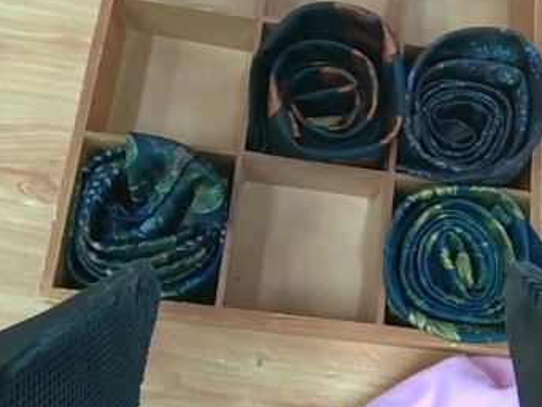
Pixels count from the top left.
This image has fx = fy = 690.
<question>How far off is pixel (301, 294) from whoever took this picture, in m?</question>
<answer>I'd estimate 0.403 meters.</answer>
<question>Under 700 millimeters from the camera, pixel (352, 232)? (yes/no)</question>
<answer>Yes</answer>
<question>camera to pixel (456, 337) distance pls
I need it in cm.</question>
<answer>I'd say 34.1 centimeters.</answer>
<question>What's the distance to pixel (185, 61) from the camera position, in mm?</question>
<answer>The camera is 437 millimeters from pixel (185, 61).</answer>
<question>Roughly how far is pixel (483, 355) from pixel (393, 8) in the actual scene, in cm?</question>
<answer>Somewhere around 22.0 centimeters.</answer>
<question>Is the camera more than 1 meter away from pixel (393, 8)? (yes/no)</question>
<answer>No</answer>
